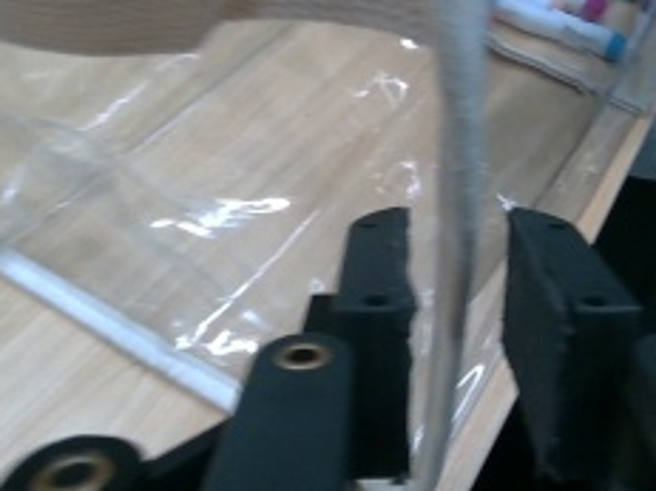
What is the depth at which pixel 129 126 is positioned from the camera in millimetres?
318

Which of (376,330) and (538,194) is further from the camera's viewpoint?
(538,194)

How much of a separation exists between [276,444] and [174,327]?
19.0 centimetres

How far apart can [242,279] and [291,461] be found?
0.199 metres

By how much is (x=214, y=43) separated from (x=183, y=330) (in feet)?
0.603

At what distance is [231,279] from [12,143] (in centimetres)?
13.5

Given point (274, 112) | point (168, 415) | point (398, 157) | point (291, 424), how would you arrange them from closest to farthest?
1. point (291, 424)
2. point (168, 415)
3. point (398, 157)
4. point (274, 112)

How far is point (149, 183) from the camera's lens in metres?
0.294

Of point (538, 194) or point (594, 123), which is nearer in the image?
point (538, 194)

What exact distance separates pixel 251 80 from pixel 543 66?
160 millimetres

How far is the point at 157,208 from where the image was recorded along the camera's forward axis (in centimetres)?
28.4

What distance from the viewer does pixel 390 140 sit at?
306 mm

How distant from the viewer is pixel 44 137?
0.315 metres

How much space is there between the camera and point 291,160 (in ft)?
0.982

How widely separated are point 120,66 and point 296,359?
30.6cm

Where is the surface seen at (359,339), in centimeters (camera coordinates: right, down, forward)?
(0.4, 1.3, 8.4)

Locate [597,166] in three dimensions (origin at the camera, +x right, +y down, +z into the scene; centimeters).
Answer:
(13.3, -3.9, 29.1)

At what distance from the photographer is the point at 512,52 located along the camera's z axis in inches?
13.52

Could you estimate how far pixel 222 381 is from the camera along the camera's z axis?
0.746 feet

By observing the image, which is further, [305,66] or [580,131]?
[305,66]

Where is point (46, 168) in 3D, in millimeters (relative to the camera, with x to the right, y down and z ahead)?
(-126, -34, 302)

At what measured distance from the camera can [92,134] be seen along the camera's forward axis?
31.5 centimetres

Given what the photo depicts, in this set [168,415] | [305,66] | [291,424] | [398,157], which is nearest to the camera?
[291,424]
